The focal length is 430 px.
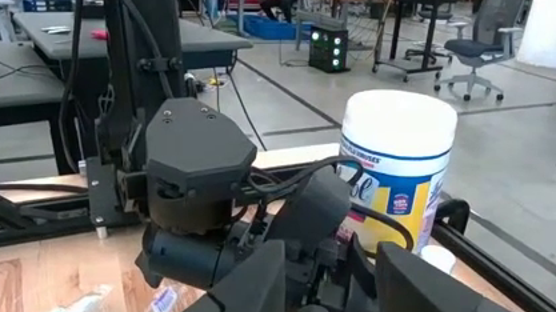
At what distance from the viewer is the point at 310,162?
29.85 inches

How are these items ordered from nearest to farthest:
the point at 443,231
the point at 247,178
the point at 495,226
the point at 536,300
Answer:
the point at 247,178 < the point at 536,300 < the point at 443,231 < the point at 495,226

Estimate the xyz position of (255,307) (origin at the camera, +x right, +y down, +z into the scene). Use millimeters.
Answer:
(-4, 25, 69)

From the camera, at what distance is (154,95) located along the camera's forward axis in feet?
1.08

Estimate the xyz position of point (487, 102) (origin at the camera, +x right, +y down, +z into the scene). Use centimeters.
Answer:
(210.9, -54.1, 433.5)

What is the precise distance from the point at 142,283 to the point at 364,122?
0.983 ft

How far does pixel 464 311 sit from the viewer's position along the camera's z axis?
6.6cm

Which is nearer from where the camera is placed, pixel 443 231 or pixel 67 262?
pixel 67 262

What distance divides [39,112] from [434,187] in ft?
2.59

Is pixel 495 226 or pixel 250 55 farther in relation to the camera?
pixel 250 55

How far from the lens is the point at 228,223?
0.28 metres

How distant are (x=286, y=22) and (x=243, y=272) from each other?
597.5cm

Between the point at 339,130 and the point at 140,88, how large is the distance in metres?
3.14

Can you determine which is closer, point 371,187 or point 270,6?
point 371,187

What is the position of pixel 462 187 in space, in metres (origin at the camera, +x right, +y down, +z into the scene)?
(1.138, 0.194, 2.636)

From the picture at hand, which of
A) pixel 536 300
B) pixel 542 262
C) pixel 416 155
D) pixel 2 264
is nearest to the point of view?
pixel 416 155

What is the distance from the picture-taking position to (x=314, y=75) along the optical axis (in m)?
4.87

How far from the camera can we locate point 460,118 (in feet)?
12.66

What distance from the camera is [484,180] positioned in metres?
2.73

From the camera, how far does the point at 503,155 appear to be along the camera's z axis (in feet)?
10.29

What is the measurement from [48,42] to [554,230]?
2.42 meters

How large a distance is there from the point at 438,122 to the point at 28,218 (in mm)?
486

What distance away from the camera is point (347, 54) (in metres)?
5.13
